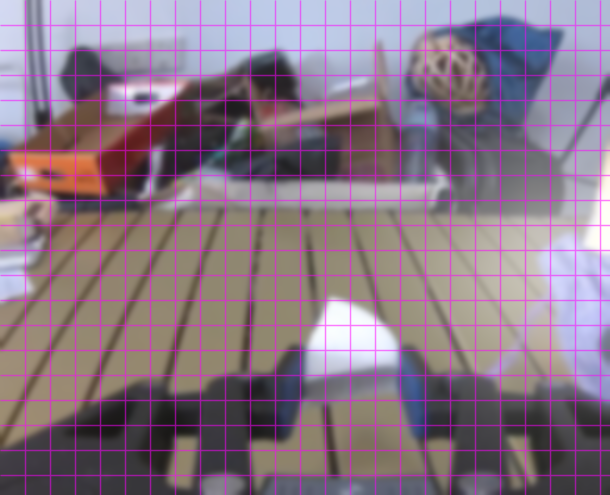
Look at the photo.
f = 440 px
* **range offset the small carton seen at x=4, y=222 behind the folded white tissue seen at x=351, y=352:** 35 cm
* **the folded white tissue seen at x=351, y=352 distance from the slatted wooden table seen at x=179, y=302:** 30 cm
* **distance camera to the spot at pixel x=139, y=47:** 101 cm
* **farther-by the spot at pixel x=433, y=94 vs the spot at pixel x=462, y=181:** 30 cm
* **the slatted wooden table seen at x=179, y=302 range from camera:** 41 cm
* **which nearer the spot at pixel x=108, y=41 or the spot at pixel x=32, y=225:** the spot at pixel x=32, y=225
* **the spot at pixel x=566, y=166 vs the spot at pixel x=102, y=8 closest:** the spot at pixel x=102, y=8
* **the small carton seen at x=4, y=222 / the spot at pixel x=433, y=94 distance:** 90 cm
